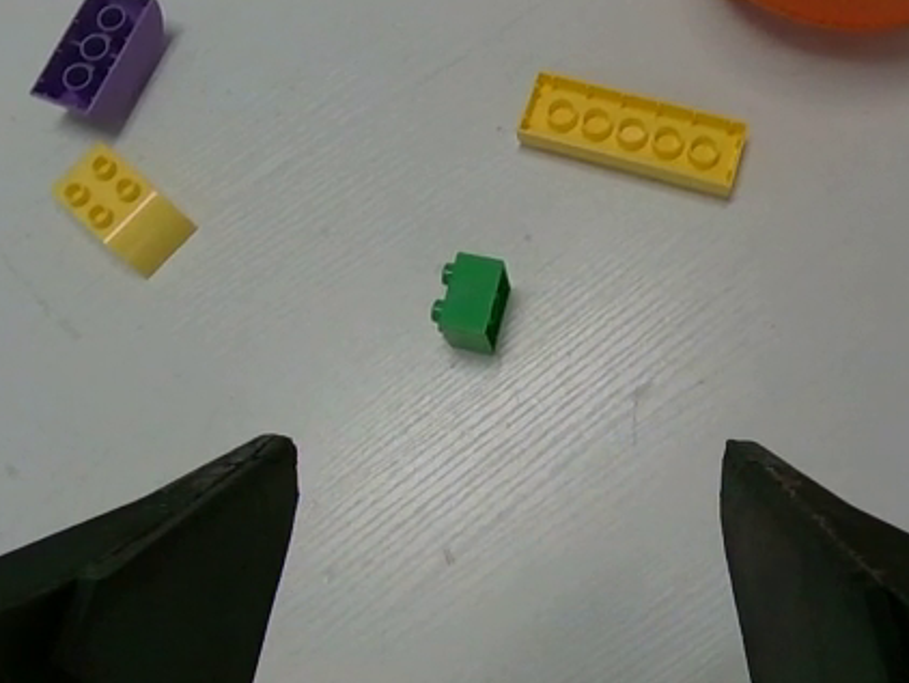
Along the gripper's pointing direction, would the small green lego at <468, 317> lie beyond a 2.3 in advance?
Yes
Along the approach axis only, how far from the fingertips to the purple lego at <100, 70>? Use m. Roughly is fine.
Around 0.26 m forward.
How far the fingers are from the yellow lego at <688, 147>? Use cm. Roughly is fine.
I estimate 25 cm.
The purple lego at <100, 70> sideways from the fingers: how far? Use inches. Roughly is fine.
Estimate: 8 in to the left.
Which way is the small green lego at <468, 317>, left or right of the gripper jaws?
Left, judging by the image.
